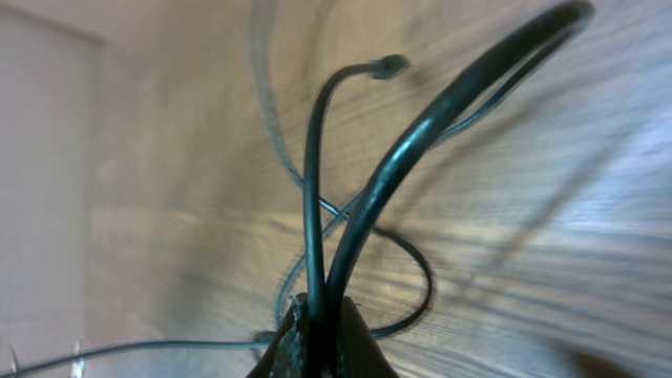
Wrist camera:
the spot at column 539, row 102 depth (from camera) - 6.2 in
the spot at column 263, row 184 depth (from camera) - 12.0 in
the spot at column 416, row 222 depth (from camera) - 7.8 in
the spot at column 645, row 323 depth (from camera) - 5.0 in
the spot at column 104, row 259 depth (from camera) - 26.4 in
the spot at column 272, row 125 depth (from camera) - 11.8 in
